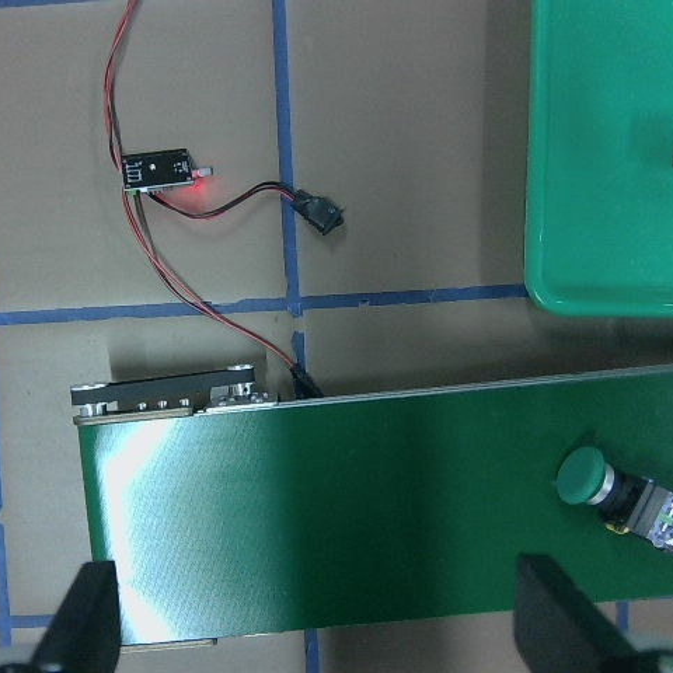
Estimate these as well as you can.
Tell me which way, left or right, the TCP should go for the green button. Tell me briefly.
=> From what I can see, right.
Tell me whether the jaws would still fall short of the green button once pushed 100 mm along their axis.
=> Yes.
